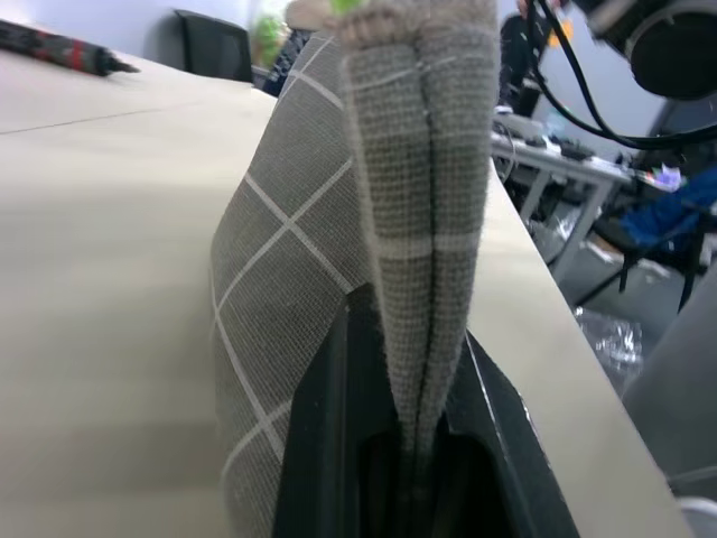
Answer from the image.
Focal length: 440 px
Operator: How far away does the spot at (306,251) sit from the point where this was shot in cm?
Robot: about 10.8 cm
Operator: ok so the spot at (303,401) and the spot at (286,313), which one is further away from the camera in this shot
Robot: the spot at (286,313)
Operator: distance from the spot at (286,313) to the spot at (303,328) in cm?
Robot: about 0.8 cm
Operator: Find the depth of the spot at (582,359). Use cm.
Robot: about 25.8 cm
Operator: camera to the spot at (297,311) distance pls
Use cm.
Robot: about 10.2 cm
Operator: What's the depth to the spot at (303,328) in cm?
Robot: about 9.9 cm
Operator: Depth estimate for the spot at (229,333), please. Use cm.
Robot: about 12.0 cm
